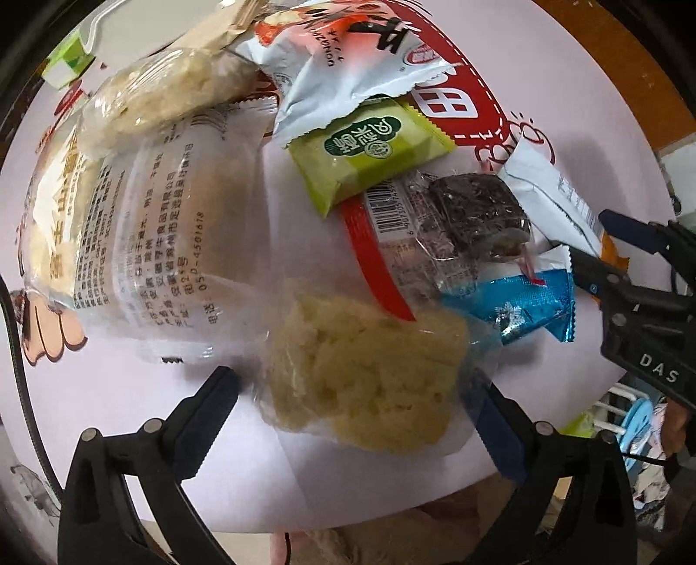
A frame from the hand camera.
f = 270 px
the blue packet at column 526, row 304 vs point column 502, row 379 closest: the blue packet at column 526, row 304
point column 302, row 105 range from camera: 0.085 m
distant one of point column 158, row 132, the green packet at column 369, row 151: the green packet at column 369, row 151
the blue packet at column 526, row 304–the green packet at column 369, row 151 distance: 0.091 m
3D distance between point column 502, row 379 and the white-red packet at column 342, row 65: 0.161 m
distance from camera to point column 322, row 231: 0.115 m
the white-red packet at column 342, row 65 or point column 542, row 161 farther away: point column 542, row 161
